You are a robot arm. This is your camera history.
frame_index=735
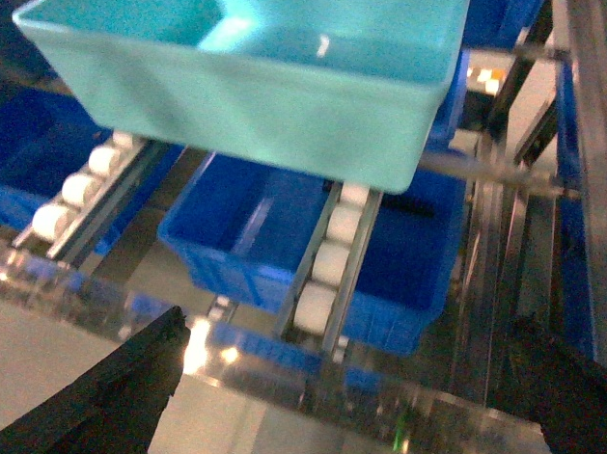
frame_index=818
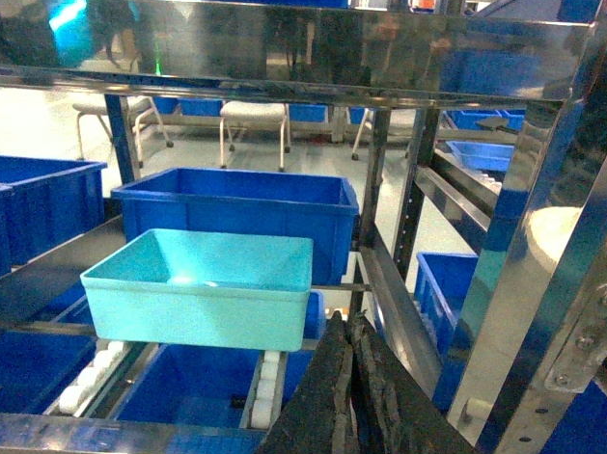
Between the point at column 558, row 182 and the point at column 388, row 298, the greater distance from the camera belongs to the point at column 388, row 298.
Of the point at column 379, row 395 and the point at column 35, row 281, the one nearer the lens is the point at column 379, row 395.
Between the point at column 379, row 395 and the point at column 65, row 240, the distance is 107.9 cm.
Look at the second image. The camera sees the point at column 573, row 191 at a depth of 23.4 cm.
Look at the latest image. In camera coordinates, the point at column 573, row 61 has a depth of 19.7 cm.
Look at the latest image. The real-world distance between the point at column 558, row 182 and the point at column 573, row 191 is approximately 1.2 cm.
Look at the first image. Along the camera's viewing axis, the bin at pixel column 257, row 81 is 26.0 cm out.
